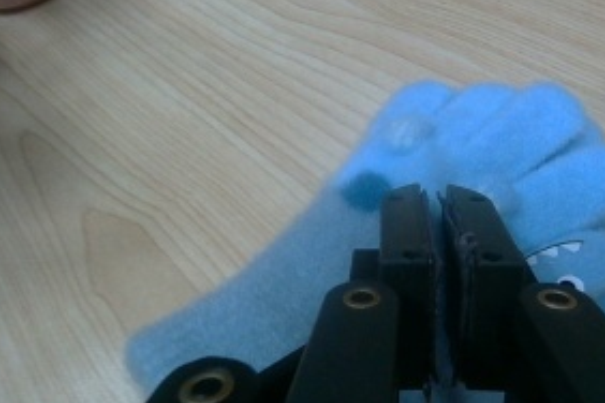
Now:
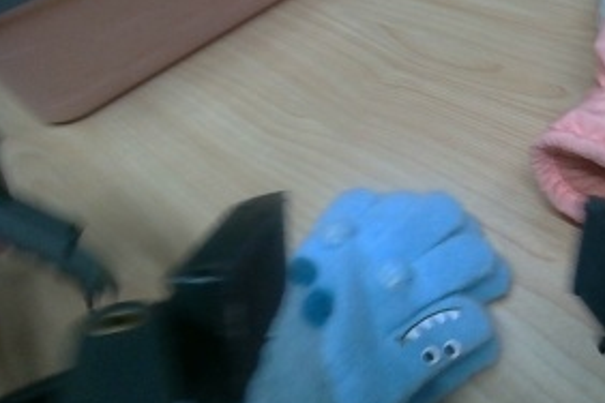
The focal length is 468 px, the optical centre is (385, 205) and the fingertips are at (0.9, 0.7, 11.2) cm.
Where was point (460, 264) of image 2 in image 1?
[590, 192]
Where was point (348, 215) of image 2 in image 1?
[418, 111]
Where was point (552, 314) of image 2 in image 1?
out of view
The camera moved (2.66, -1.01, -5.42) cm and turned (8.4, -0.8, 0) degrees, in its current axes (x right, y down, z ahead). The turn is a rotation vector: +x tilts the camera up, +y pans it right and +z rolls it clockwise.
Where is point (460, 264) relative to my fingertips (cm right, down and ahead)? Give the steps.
Same point in image 1: (590, 192)
Lens distortion: small
With the camera's turn undone = (590, 192) rotated by (-8.4, 0.8, 0) degrees = (599, 261)
Shift in x = 599 - 460 = 139 px
Pixels from centre = 599 - 385 = 214 px
Depth = (focal length * move right - pixels from centre * move ahead) / shift = (468 * 2.66 - 214 * (-5.42)) / 139 = (1244.88 - (-1159.88)) / 139 = 2404.76 / 139 = 17.3 cm
Right of the camera = (x - centre x) * depth / focal length = (460 - 385) * 17.3 / 468 = 2.8 cm
Down from the camera = (y - centre y) * depth / focal length = (264 - 205) * 17.3 / 468 = 2.2 cm
From the fingertips = (right, down, depth) - fingertips = (2.8, 2.2, 17.3) - (0.9, 0.7, 11.2) = (1.9, 1.5, 6.1) cm
Would closing now pinch that exact spot? no
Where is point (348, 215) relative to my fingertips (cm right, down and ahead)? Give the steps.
Same point in image 1: (418, 111)
Lens distortion: small
With the camera's turn undone = (418, 111) rotated by (-8.4, 0.8, 0) degrees = (424, 181)
Shift in x = 424 - 348 = 76 px
Pixels from centre = 424 - 385 = 39 px
Depth = (focal length * move right - pixels from centre * move ahead) / shift = (468 * 2.66 - 39 * (-5.42)) / 76 = (1244.88 - (-211.38)) / 76 = 1456.26 / 76 = 19.2 cm
Right of the camera = (x - centre x) * depth / focal length = (348 - 385) * 19.2 / 468 = -1.5 cm
Down from the camera = (y - centre y) * depth / focal length = (215 - 205) * 19.2 / 468 = 0.4 cm
From the fingertips = (right, down, depth) - fingertips = (-1.5, 0.4, 19.2) - (0.9, 0.7, 11.2) = (-2.4, -0.3, 8.0) cm
Would closing now pinch that exact spot? no
